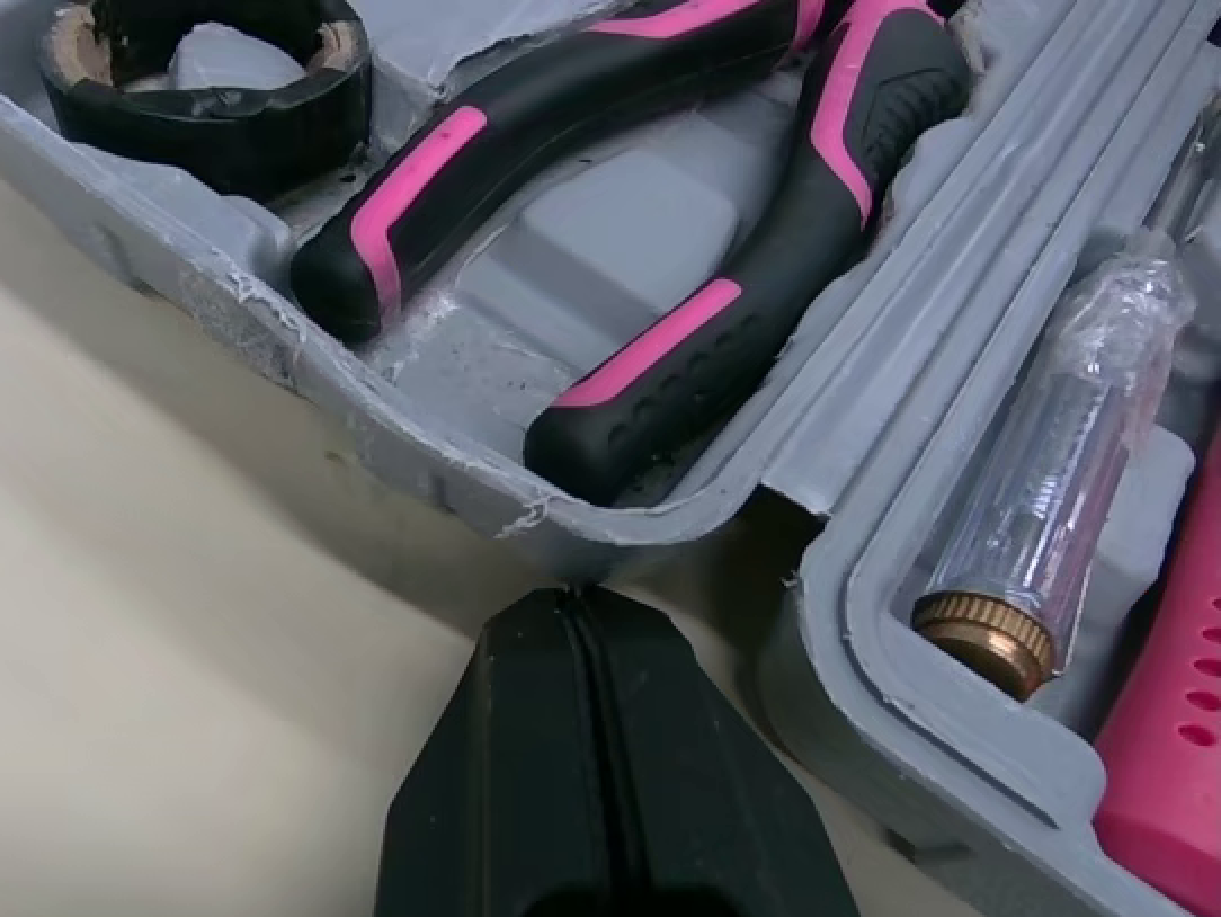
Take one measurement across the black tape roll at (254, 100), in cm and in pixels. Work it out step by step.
Real size ≈ 3.9 cm
Opposite edges: (50, 100), (368, 100)
Size in pixels = 368 - 50 = 318 px
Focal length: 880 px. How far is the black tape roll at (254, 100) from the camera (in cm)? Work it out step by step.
Depth = focal length × real size / size in pixels = 880 × 3.9 / 318 = 10.8 cm
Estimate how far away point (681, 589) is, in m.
0.110
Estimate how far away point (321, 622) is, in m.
0.099
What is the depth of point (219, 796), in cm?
8.9
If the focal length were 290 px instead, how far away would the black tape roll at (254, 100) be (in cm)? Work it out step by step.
Depth = focal length × real size / size in pixels = 290 × 3.9 / 318 = 3.6 cm
